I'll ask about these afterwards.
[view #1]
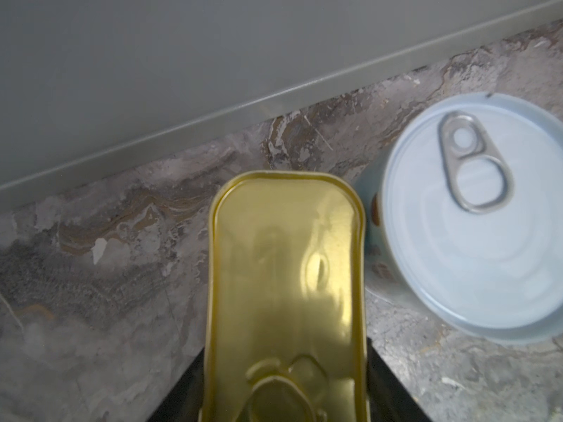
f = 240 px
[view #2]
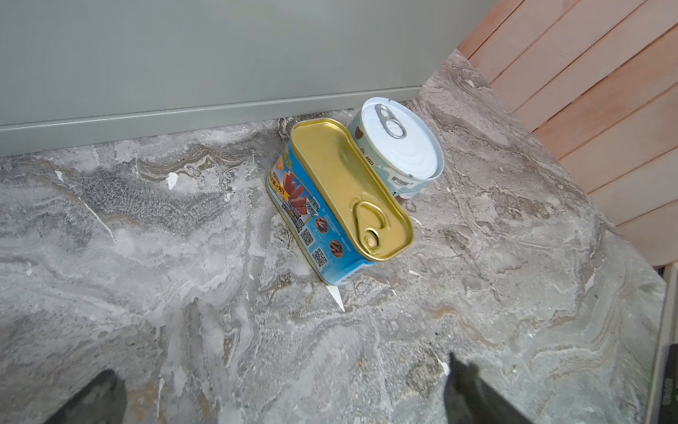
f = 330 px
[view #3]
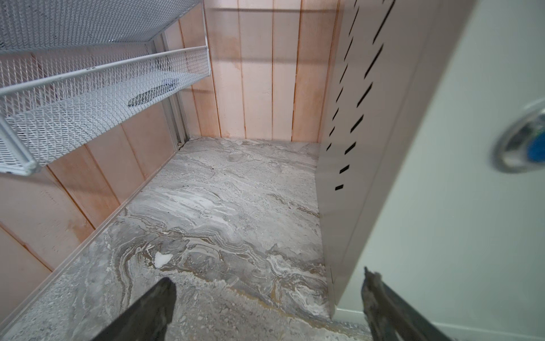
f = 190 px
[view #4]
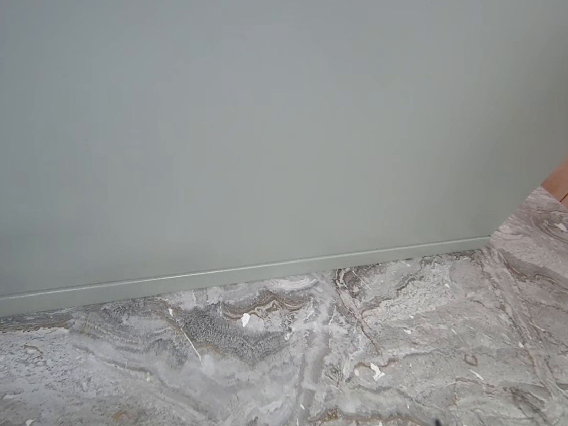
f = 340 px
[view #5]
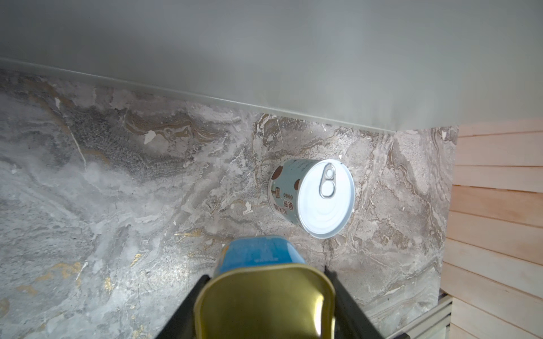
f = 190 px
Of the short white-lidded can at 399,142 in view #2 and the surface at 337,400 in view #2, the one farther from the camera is the short white-lidded can at 399,142 in view #2.
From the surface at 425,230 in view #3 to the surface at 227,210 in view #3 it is 0.231 metres.
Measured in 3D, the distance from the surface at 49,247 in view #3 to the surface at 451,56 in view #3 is 0.410 metres.
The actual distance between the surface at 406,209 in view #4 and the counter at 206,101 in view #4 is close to 0.219 metres.
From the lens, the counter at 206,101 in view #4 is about 0.188 metres away.
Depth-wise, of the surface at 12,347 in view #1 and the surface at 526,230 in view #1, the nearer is the surface at 526,230 in view #1.
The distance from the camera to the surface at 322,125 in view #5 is 0.258 metres.
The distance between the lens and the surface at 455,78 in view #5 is 0.111 metres.
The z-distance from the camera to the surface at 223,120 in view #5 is 0.199 metres.
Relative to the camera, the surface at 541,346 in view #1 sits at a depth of 0.127 metres.
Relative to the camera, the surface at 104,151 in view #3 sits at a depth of 0.317 metres.
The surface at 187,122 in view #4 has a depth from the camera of 0.191 metres.
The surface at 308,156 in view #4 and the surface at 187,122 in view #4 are 0.086 metres apart.
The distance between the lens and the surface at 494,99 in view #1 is 0.080 metres.
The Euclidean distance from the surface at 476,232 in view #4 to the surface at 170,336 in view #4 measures 0.367 metres.
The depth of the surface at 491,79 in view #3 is 0.063 metres.
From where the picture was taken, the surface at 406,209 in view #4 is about 0.333 metres away.
